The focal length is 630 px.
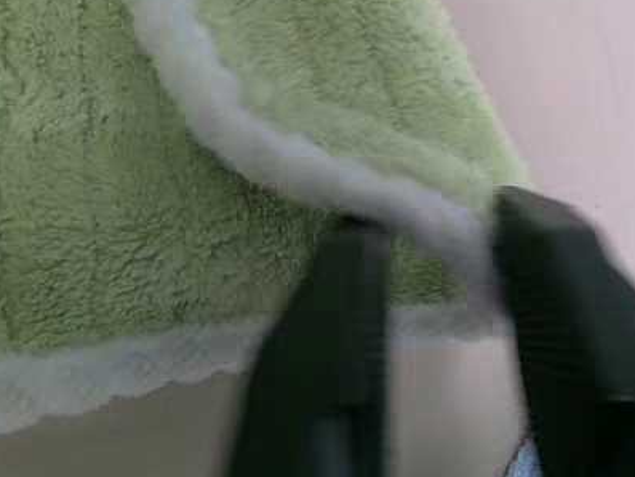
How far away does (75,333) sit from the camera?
84 mm

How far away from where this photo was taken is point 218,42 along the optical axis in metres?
0.09

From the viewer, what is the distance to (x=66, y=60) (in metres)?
0.09

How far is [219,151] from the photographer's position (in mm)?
91

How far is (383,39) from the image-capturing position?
0.10m

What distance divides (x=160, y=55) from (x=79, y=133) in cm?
1.6

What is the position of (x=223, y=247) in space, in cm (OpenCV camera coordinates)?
(-1.3, 0.1, 9.2)

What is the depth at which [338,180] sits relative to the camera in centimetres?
8.9

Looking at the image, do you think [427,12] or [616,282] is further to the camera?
[427,12]

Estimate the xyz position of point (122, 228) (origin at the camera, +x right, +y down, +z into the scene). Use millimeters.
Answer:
(-26, -2, 86)

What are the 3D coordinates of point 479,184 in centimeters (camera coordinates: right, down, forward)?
(2.5, -0.8, 9.4)

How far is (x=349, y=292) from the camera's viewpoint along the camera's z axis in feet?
0.23

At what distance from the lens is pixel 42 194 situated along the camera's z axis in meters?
0.08

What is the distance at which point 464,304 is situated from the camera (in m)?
0.10

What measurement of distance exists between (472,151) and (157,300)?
5.4cm

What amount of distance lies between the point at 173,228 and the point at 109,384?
0.02 m

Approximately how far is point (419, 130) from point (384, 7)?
0.02m
